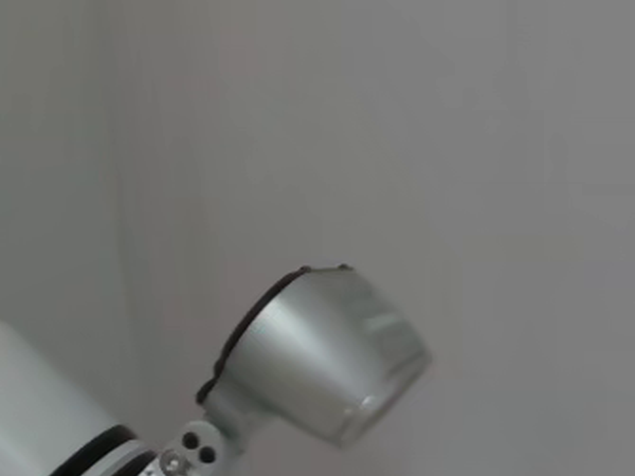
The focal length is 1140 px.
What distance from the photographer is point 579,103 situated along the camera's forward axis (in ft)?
1.943

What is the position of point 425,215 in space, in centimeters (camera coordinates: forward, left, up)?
(74.1, -7.0, 1.5)

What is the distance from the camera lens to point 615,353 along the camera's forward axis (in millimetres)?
602

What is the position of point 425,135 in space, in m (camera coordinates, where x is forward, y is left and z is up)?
(0.723, -0.068, 0.064)

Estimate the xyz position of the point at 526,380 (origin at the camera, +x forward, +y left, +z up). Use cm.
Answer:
(67.9, -12.5, -8.5)

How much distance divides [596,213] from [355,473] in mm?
392

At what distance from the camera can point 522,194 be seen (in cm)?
64.8

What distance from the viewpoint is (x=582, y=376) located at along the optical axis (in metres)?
0.631

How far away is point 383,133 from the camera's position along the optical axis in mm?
767

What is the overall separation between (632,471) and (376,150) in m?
0.282

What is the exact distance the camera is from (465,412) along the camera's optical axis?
0.747 m

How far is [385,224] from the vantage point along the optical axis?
0.787 metres

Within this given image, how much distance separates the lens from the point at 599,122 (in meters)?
0.580

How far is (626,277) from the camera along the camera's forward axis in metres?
0.584

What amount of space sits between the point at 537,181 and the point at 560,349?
0.096 meters

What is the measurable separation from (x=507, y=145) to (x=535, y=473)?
20.1cm

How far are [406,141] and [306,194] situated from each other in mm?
158
